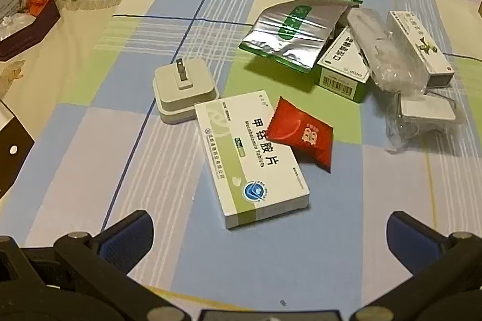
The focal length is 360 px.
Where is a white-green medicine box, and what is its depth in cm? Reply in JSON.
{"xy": [252, 157], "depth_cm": 29.9}
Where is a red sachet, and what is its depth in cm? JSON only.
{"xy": [300, 133], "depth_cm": 30.9}
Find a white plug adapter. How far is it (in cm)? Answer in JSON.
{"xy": [182, 91], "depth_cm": 34.1}
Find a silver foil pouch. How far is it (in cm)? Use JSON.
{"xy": [296, 31], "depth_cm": 38.3}
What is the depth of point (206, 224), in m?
0.286
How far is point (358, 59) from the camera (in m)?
0.379
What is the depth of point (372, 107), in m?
0.375
